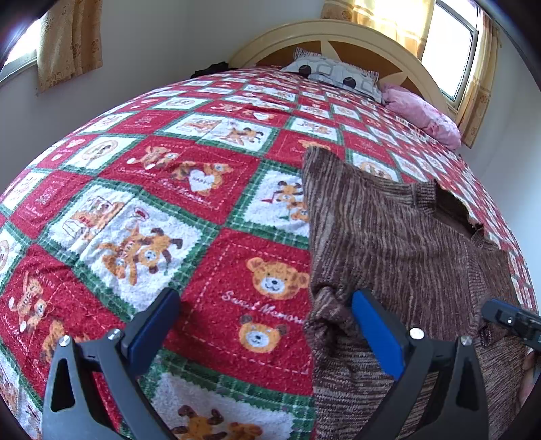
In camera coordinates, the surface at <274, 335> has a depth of 4.1 in.
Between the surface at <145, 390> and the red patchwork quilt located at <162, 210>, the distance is 5.0 in.
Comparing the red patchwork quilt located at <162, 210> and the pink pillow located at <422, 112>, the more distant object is the pink pillow.
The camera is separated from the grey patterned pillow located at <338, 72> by 34.7 in.
